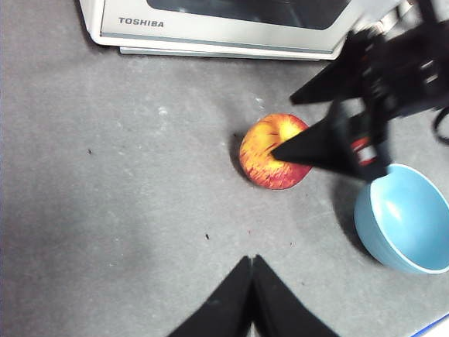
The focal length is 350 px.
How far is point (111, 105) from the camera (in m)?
0.338
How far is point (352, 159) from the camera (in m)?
0.285
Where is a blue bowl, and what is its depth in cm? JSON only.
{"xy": [407, 218], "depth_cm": 43.0}
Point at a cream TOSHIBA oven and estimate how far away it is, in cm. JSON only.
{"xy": [224, 25], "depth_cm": 36.9}
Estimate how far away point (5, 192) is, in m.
0.264
